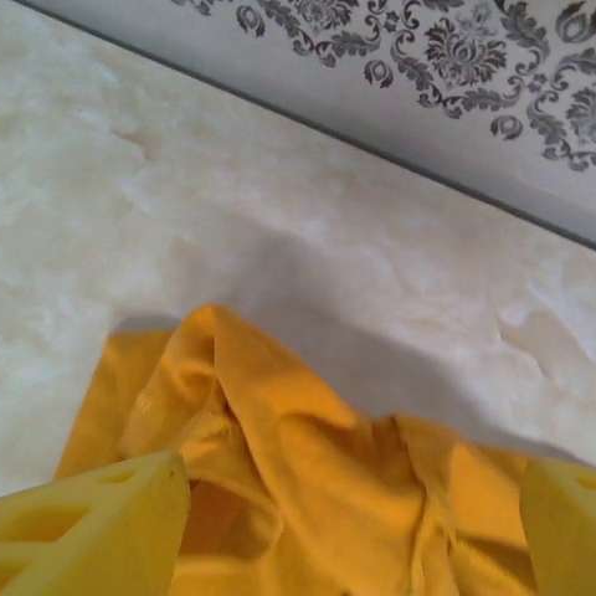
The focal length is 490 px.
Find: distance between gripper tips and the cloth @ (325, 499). 7 centimeters
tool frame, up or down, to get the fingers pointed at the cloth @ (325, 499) down
